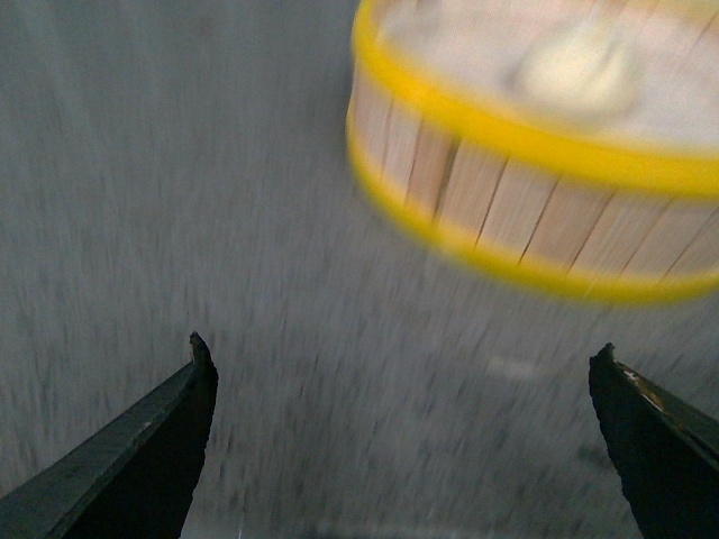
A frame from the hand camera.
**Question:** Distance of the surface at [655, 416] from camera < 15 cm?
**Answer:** yes

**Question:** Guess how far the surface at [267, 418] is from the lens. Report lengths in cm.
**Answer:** roughly 13.8 cm

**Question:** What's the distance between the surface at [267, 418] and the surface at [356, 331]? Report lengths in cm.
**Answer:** roughly 4.3 cm

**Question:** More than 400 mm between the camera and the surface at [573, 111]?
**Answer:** no

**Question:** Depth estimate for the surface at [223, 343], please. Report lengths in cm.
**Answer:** roughly 15.5 cm

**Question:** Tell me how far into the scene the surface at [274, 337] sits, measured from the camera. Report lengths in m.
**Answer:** roughly 0.157 m

